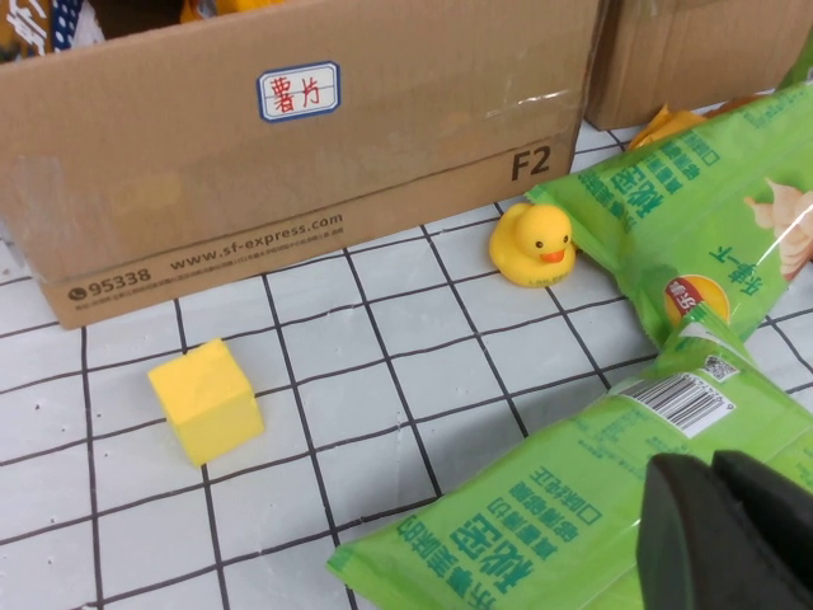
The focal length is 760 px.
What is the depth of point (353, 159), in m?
0.389
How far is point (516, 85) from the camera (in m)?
0.396
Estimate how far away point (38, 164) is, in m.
0.324
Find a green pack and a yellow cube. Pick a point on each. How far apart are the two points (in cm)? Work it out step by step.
Green pack: pixel (695, 216), depth ~ 36.2 cm
Yellow cube: pixel (205, 393), depth ~ 33.3 cm
Gap across the image ~ 23.7 cm
Depth gap = 36.2 - 33.3 = 2.9 cm
Distance = sqrt(gap across the image**2 + depth gap**2) = sqrt(23.7**2 + 2.9**2) = 23.9 cm
